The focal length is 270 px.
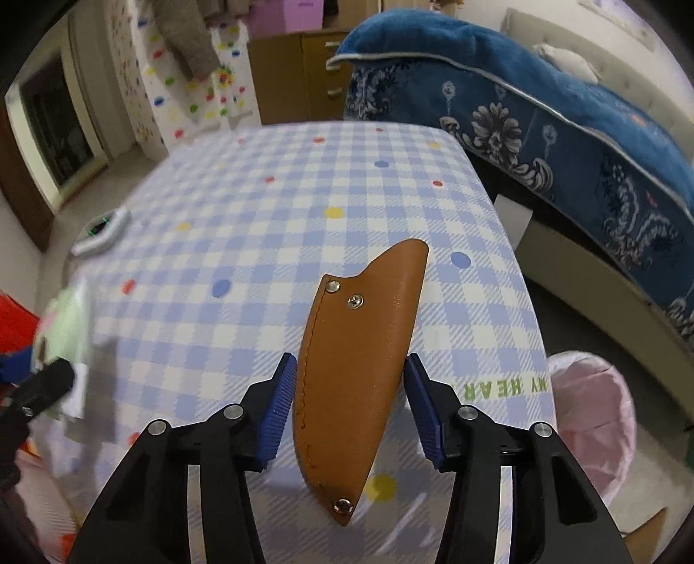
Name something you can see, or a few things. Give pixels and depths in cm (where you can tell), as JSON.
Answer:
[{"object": "brown leather sheath", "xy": [356, 360], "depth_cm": 11.6}, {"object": "cloth", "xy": [65, 321]}, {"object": "pink bag", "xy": [595, 417]}]

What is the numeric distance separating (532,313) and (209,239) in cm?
25.1

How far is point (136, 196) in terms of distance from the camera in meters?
0.265

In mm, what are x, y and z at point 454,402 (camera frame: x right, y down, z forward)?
(38, 42, 82)

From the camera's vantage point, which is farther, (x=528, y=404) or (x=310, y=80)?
(x=310, y=80)

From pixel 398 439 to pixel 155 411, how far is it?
0.137 metres

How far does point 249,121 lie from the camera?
1339 mm

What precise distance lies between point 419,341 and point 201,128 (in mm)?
1553

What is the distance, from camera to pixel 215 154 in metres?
0.299

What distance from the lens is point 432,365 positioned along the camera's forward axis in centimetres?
13.0

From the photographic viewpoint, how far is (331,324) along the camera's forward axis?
130 millimetres

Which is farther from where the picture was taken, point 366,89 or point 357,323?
point 366,89

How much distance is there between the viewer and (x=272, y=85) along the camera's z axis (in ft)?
3.750

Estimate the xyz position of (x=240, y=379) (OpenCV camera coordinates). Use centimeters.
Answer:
(-5.7, 5.1, 12.8)

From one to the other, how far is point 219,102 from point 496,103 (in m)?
1.412

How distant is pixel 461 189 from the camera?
0.750ft

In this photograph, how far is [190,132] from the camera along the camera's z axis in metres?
1.089

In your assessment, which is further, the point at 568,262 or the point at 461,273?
the point at 568,262
